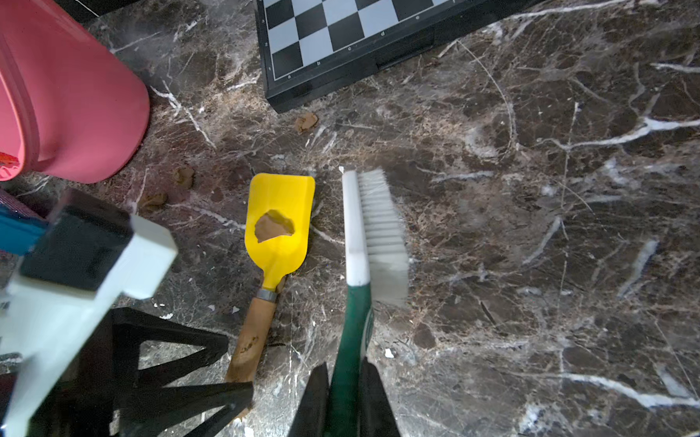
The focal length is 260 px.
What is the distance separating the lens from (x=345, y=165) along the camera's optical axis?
25.8cm

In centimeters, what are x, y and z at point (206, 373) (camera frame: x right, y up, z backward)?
(-13.6, -13.7, -24.2)

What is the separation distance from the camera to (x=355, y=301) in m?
0.103

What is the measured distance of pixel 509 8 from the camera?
24.4 centimetres

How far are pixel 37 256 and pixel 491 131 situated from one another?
288mm

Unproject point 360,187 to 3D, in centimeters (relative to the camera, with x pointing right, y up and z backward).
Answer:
(0.6, 1.6, -15.5)

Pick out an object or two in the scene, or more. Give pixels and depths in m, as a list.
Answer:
- hand trowel [279,227]: 0.237 m
- white-bristled brush [375,232]: 0.129 m

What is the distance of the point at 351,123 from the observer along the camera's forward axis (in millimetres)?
268

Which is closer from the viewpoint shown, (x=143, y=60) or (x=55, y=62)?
(x=55, y=62)

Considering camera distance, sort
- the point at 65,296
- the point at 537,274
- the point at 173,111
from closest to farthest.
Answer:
1. the point at 65,296
2. the point at 537,274
3. the point at 173,111

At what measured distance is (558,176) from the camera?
20.9 centimetres

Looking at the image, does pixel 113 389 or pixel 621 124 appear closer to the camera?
pixel 113 389

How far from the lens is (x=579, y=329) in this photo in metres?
0.183

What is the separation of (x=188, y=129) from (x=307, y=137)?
169 millimetres

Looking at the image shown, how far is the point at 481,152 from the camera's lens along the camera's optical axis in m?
0.229

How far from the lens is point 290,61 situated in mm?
269

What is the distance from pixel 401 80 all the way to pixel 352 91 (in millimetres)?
49

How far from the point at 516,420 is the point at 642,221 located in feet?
0.508
